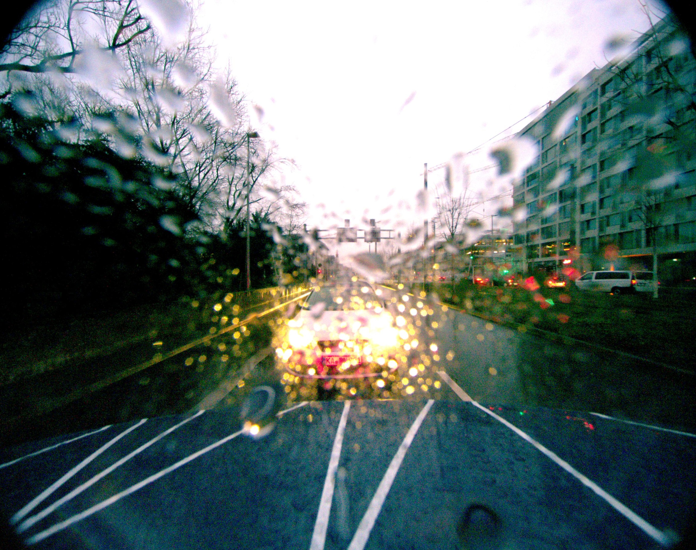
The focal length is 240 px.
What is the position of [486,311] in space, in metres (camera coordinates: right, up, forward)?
(5.26, -1.31, 9.40)

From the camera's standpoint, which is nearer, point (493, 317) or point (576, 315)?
point (493, 317)

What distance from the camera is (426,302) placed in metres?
13.8

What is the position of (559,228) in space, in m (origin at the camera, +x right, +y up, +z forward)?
(39.91, 9.39, 46.29)

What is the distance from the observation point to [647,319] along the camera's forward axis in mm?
7621

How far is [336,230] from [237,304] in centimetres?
2017

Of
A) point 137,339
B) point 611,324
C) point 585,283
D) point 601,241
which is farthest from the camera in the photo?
point 601,241

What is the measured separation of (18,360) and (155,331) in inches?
94.6

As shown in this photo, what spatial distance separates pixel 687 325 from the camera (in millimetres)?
6694

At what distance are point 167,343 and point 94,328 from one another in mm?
1804

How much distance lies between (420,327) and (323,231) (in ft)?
74.8

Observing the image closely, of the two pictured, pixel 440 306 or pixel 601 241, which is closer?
pixel 440 306

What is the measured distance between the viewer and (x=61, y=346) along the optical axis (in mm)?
3907

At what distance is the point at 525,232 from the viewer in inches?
2203

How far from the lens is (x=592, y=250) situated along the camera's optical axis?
125 ft

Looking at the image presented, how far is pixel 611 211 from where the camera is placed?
35.3 m

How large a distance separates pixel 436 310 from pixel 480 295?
24.8 feet

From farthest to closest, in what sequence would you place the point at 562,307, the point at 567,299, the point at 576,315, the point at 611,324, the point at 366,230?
the point at 366,230, the point at 567,299, the point at 562,307, the point at 576,315, the point at 611,324

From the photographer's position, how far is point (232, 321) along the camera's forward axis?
8893 mm

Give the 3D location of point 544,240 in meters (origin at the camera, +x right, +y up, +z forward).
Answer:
(39.89, 7.60, 49.81)

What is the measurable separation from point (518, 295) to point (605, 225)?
3501cm

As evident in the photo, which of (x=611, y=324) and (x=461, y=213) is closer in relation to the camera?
(x=611, y=324)

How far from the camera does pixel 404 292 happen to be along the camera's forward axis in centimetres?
2026
